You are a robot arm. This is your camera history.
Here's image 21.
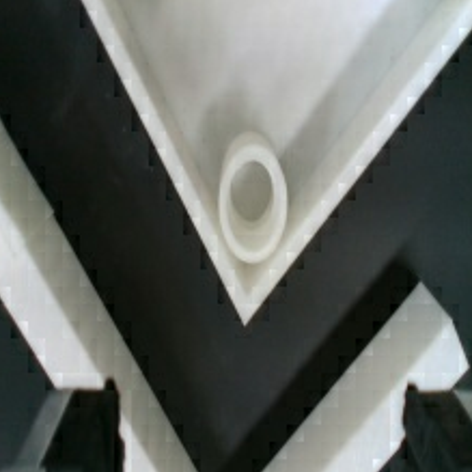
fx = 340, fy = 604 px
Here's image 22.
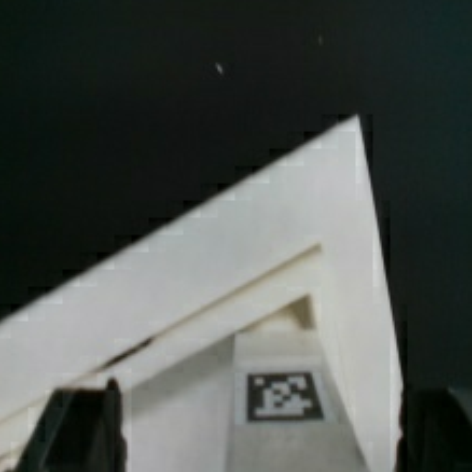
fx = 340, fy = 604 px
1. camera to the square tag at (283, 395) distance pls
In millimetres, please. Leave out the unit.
96
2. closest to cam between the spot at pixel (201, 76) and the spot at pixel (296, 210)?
spot at pixel (296, 210)
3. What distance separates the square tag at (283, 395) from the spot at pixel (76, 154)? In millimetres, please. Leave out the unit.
114
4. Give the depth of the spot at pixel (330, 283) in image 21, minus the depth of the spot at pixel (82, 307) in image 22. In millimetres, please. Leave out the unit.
69
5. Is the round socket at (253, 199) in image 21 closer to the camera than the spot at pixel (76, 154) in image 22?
No
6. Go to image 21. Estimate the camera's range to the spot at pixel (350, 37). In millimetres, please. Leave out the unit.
178
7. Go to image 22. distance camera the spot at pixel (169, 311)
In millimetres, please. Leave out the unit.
129
